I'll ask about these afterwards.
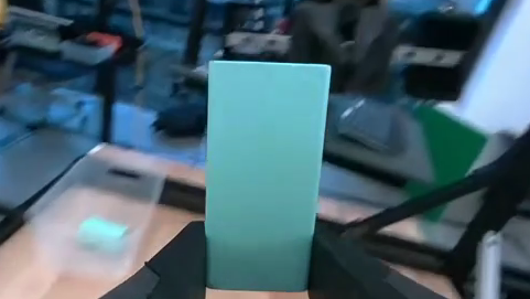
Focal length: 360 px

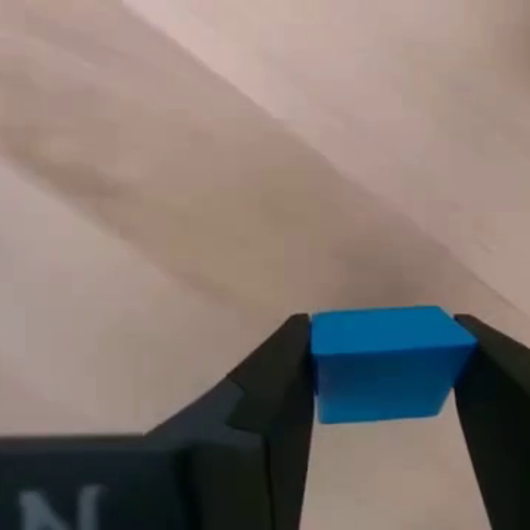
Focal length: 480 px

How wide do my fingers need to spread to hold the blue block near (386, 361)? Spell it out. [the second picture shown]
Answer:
three centimetres
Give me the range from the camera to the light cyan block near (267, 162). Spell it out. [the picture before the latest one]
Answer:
nine centimetres
